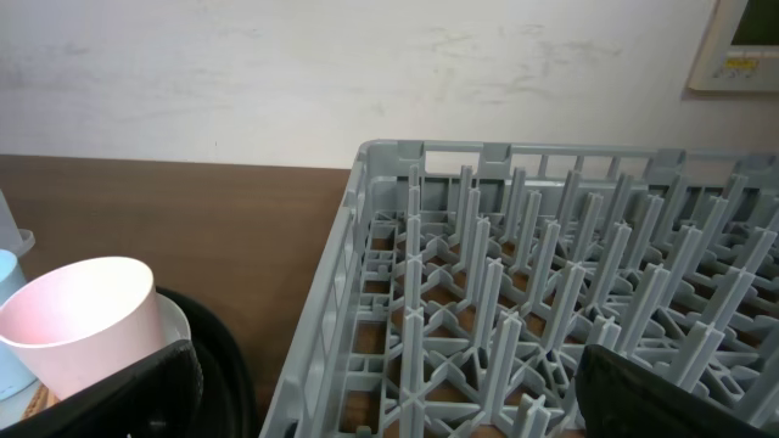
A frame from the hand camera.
> how far forward must the claw go to be level with the pink cup seen at (79, 318)
Report lengths in meters.
0.13 m
> what sideways move puts the gripper in line with the pink cup seen at (79, 318)? Report lengths in meters.
left: 0.20 m
